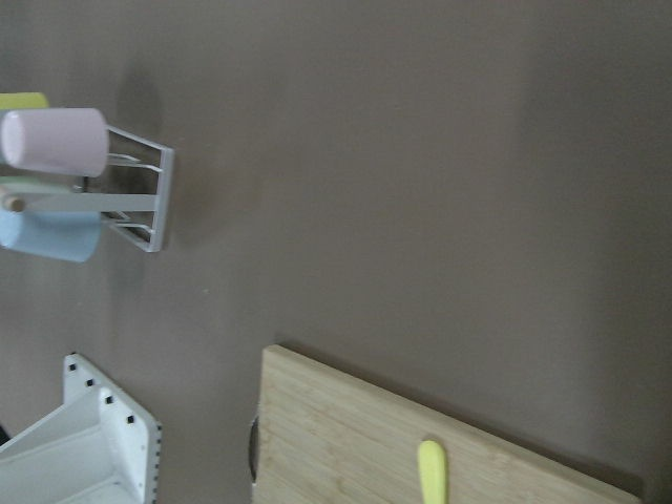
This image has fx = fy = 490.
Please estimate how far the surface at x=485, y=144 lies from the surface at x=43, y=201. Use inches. 16.9 inches
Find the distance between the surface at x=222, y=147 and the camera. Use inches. 20.7 inches
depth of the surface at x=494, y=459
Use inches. 13.5 inches
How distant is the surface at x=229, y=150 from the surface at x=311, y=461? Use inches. 12.8 inches
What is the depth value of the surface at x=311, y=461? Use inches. 17.9 inches
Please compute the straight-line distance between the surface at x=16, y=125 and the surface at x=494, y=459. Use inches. 20.5 inches
